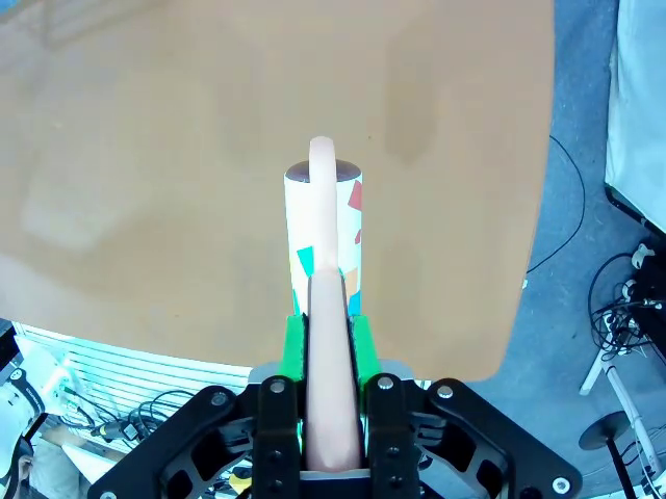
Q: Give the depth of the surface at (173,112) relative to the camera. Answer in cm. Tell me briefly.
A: About 38.5cm from the camera.
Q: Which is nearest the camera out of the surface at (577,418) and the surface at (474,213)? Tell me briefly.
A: It's the surface at (474,213).
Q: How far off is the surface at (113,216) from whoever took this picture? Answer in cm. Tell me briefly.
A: Approximately 45.6cm.
